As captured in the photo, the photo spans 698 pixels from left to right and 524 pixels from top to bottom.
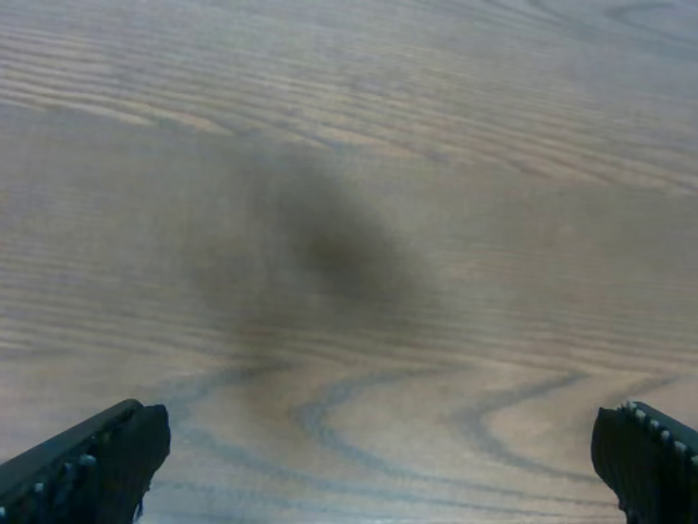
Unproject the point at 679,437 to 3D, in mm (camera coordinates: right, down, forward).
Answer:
(54, 28, 72)

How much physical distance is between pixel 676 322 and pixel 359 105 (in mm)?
332

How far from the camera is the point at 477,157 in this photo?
1.370 feet

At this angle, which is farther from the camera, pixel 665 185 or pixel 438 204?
pixel 665 185

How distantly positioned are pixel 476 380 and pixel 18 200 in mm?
349

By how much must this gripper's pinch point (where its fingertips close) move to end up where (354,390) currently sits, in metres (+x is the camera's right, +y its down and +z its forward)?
(-0.002, 0.054, 0.229)

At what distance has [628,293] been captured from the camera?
384 millimetres

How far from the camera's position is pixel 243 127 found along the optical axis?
396 mm

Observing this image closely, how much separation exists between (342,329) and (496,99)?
276mm

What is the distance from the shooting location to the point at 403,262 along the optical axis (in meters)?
0.367

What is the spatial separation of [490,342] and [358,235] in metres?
0.131

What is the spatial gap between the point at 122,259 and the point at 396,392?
211mm

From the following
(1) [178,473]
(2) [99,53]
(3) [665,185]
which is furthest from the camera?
(3) [665,185]

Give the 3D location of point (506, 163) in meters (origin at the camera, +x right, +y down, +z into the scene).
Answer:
(0.144, -0.089, 0.419)

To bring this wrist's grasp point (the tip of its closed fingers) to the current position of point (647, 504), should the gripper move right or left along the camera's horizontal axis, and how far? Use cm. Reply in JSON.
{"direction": "right", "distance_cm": 4.7}

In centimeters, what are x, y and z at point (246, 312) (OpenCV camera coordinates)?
(-7.1, 3.5, 33.6)

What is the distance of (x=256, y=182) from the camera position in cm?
37.7

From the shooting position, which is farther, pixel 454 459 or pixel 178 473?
pixel 454 459

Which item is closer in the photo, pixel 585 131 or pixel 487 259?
pixel 487 259

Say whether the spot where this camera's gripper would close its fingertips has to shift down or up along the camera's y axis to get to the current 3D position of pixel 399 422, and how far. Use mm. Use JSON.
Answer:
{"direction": "down", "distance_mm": 75}

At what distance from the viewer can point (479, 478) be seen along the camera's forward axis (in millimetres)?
312

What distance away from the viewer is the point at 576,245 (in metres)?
0.396

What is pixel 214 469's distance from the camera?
0.296 metres

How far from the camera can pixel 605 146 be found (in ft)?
1.462

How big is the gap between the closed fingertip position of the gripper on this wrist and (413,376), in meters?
0.246

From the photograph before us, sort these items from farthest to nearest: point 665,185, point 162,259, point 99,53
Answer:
point 665,185, point 99,53, point 162,259

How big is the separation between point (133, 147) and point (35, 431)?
0.206 meters
